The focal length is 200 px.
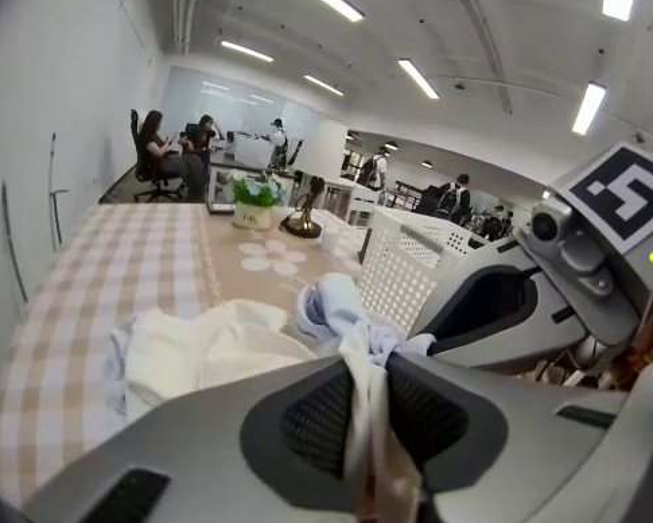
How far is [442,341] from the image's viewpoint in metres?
0.10

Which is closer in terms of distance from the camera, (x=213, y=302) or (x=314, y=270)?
(x=213, y=302)

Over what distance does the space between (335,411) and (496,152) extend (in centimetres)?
471.4

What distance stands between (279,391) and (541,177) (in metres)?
4.76

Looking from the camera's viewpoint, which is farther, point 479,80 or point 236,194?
point 479,80

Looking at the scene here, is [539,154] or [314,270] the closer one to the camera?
[314,270]

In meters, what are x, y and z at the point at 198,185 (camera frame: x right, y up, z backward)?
(-1.633, 0.924, -2.333)

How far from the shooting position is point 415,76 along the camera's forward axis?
220.4cm

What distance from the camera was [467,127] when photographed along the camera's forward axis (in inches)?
116.89

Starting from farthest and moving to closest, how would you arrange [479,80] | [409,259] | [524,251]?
[479,80] > [409,259] > [524,251]

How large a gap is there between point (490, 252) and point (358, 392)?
0.417ft

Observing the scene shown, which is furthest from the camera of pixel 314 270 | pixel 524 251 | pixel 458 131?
pixel 458 131

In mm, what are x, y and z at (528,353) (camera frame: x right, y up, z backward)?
(98, -49, -66)

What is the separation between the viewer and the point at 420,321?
0.12 m

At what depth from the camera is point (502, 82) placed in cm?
159.0

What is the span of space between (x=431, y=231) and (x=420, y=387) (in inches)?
20.73

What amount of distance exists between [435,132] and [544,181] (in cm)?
245.8

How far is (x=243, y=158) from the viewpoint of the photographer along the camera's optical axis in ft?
5.95

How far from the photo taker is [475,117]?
2.79 m

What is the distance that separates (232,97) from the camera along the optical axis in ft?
12.02

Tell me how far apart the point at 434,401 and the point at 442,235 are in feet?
1.93

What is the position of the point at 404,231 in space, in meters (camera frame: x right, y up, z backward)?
(0.124, 0.049, -0.306)

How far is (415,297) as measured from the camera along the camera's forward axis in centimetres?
30.4
